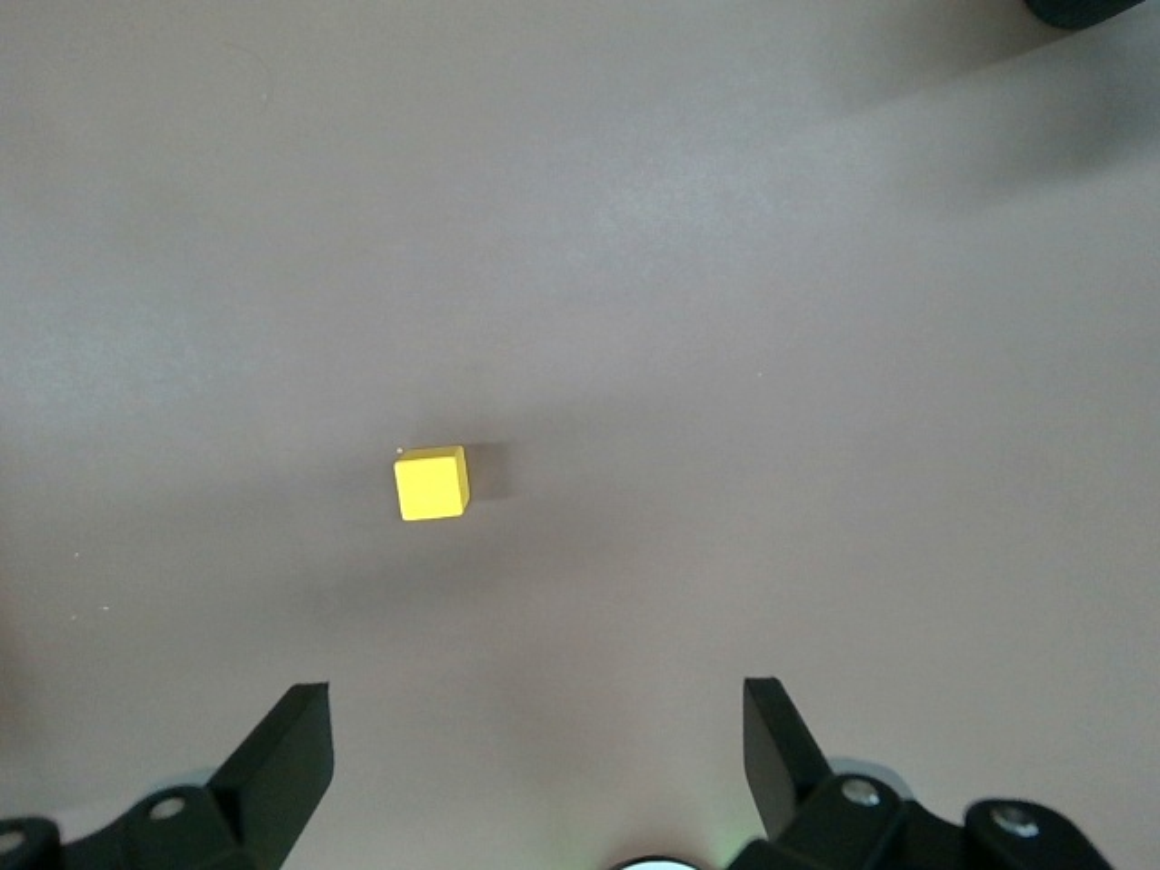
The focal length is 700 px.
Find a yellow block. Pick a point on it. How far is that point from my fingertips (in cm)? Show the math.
Where the fingertips would meet: at (538, 693), depth ~ 16.4 cm
Yellow block: at (432, 472), depth ~ 55.1 cm
Ahead = object depth - fingertip depth = 55.1 - 16.4 = 38.7 cm
Right of the fingertips ~ -10.9 cm
Down from the fingertips ~ -3.3 cm
Total distance = sqrt(ahead**2 + right**2 + down**2) = sqrt(38.7**2 + (-10.9)**2 + (-3.3)**2) = 40.3 cm
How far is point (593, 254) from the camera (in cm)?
56.4
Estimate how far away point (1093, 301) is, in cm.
56.4
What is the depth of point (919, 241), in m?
0.56
